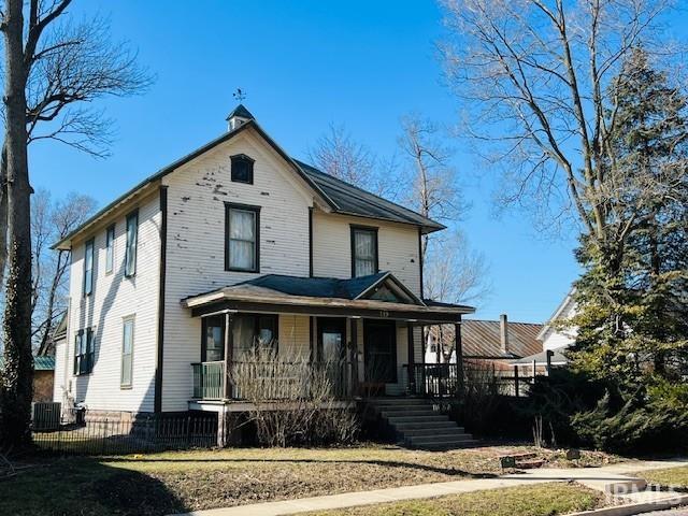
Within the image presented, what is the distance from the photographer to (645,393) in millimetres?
18781

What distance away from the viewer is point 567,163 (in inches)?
996

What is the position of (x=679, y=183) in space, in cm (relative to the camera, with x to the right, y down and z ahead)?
(1095, -244, 2286)

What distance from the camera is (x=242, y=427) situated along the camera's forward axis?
1786cm

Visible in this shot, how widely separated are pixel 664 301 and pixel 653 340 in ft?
6.79

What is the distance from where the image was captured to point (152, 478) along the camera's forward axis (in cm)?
1116

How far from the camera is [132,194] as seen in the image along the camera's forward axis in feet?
67.9

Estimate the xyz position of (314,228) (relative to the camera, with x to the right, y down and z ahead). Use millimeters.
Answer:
(-947, -947, 22469)

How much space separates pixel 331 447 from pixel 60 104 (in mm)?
15814

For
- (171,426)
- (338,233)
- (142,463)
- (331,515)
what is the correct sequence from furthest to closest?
(338,233), (171,426), (142,463), (331,515)

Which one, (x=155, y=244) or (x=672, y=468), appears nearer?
(x=672, y=468)

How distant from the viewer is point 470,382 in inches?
816

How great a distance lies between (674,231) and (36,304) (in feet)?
140

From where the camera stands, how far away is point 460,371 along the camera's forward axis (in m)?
20.7

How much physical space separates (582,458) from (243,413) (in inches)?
322

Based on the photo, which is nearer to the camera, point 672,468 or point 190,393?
point 672,468

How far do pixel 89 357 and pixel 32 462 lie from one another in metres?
11.1

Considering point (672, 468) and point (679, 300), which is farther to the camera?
point (679, 300)

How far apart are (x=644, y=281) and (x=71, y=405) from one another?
21024 mm

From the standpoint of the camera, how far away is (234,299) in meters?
17.6

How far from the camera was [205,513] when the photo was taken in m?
10.0

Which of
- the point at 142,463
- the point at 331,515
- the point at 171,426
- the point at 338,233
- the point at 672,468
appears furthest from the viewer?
the point at 338,233

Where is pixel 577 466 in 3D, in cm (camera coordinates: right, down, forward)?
(520, 462, 1559)
